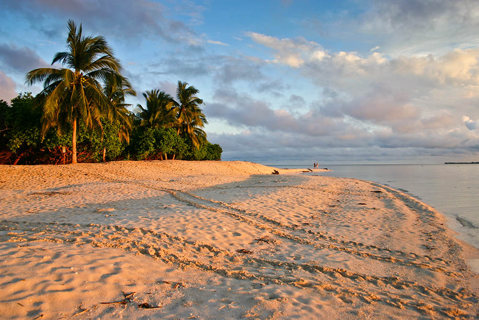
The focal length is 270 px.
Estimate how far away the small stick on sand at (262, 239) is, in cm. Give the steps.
Opposite edges: (255, 239), (269, 239)
Physical size ≈ 31.7 cm
Size in the image = 269 - 255 = 14 px
Distance from the camera = focal length × physical size / size in the image = 270 × 31.7 / 14 = 611.4 cm
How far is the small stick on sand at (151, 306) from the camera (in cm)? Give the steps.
Opposite edges: (137, 304), (161, 306)
Physical size ≈ 26.7 cm
Size in the image = √((161 - 137)² + (306 - 304)²) = 24 px
Distance from the camera = focal length × physical size / size in the image = 270 × 26.7 / 24 = 300.4 cm
